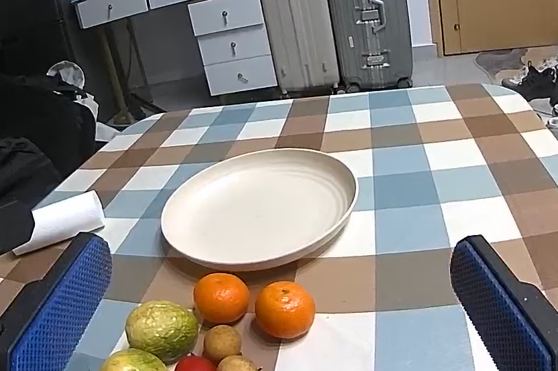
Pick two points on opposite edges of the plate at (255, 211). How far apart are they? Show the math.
Physical size: about 20.4 cm
Edge pixels: (161, 230), (357, 191)
Apparent size = sqrt((357 - 161)^2 + (230 - 191)^2) = 200 px
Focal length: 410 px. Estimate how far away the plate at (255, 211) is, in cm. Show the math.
Depth = focal length * physical size / apparent size = 410 * 20.4 / 200 = 41.8 cm
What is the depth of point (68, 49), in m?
2.063
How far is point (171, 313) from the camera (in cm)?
26.4
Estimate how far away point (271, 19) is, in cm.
192.0
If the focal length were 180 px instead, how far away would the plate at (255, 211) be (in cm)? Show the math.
Depth = focal length * physical size / apparent size = 180 * 20.4 / 200 = 18.4 cm
